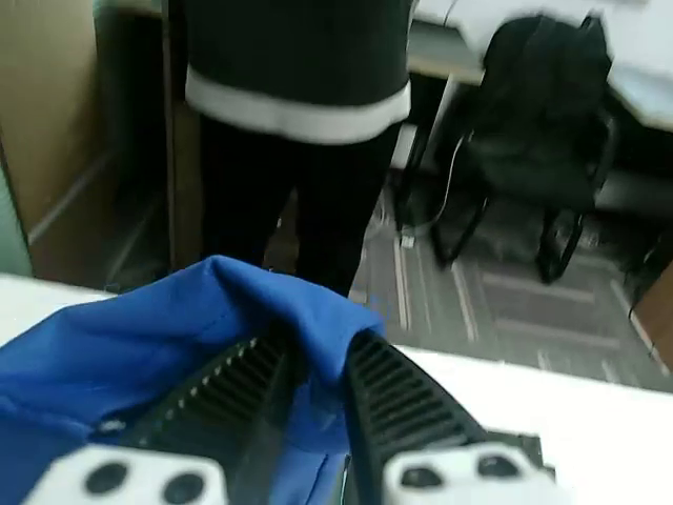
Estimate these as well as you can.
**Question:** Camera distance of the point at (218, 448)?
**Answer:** 0.3 ft

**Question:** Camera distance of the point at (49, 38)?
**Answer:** 3.8 ft

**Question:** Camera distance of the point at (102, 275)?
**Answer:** 4.9 ft

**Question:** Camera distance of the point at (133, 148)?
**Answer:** 5.7 ft

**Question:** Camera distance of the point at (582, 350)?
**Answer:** 5.4 ft

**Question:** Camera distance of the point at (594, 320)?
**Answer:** 5.8 ft

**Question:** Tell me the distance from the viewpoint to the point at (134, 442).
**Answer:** 0.3 ft

